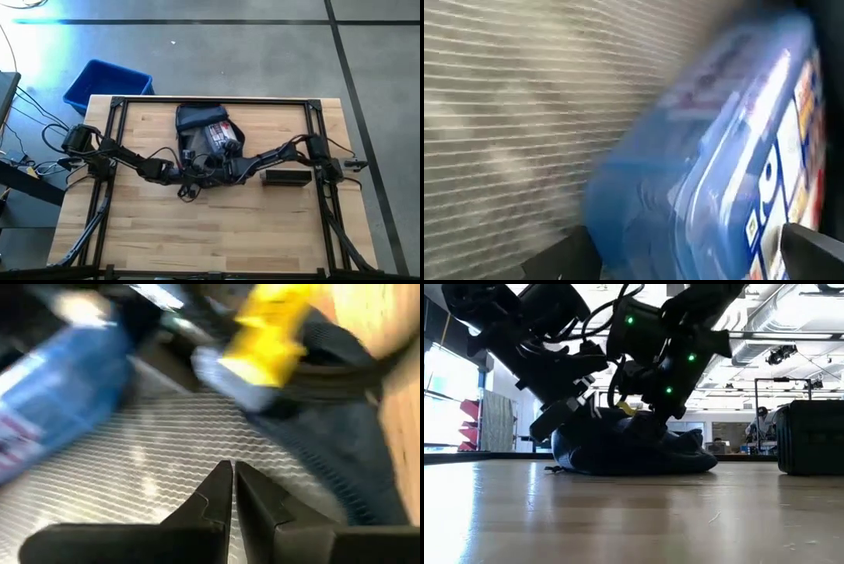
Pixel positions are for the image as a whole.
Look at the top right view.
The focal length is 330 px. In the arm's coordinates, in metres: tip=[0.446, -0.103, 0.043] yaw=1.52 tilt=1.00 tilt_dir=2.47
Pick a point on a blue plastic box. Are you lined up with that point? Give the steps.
Blue plastic box: pixel (735, 192)
Where the gripper would land if it went straight down: (695, 238)
Error right in the image ≈ -0.006 m, after correcting for the viewing angle (in raw pixels, the point is right of the landing spot)
Error up in the image ≈ 0.009 m
Image right, in the arm's axes = (cos(yaw), sin(yaw)) = (cos(1.52), sin(1.52)) = (0.051, 0.999)
Image up, in the arm's axes = (-sin(yaw), cos(yaw)) = (-0.999, 0.051)
Move = error right × image right + error up × image up = -0.006 × (0.051, 0.999) + 0.009 × (-0.999, 0.051) = (-0.009, -0.006) m
Target = tip + move = (0.446, -0.103) + (-0.009, -0.006) = (0.437, -0.109) m
Length of the move = √((-0.009)² + (-0.006)²) = 0.011 m
Lined up (within 0.02 m)? 0.011 < 0.02, so yes
